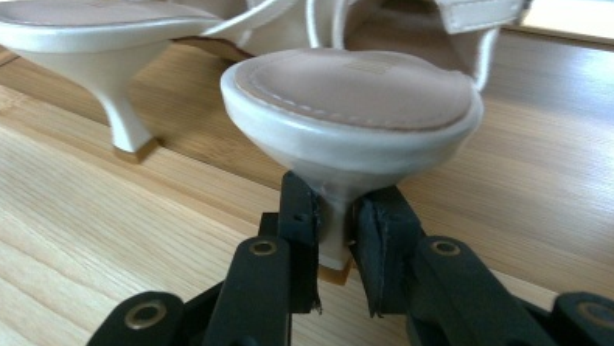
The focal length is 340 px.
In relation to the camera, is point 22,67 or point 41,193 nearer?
point 41,193

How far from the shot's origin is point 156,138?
0.174 m

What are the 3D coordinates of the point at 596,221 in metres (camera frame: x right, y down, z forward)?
(0.112, 0.019, 0.131)

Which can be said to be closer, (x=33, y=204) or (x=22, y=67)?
(x=33, y=204)

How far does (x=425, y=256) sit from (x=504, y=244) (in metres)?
0.077

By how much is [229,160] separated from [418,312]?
0.114 m

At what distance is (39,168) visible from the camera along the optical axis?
171mm

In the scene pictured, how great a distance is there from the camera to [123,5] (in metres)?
0.129

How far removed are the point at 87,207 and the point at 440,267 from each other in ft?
0.503

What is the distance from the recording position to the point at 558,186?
14.3 cm

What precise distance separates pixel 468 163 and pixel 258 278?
0.412ft

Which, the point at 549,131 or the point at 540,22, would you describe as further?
the point at 540,22

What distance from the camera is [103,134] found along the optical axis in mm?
173

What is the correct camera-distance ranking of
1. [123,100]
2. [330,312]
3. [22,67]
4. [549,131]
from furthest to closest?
[22,67], [549,131], [123,100], [330,312]

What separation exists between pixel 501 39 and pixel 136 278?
0.832 feet

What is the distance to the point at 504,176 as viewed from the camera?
0.485 ft

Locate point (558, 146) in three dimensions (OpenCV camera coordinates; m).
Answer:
(0.118, -0.012, 0.158)

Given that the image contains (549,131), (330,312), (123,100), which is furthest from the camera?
(549,131)

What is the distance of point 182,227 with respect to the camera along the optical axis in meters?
0.142

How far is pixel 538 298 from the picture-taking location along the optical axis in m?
0.105

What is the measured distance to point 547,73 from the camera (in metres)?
0.197

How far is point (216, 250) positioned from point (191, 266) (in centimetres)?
1.1

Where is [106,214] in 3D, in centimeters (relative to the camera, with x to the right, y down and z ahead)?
(-9.0, 1.9, 14.9)
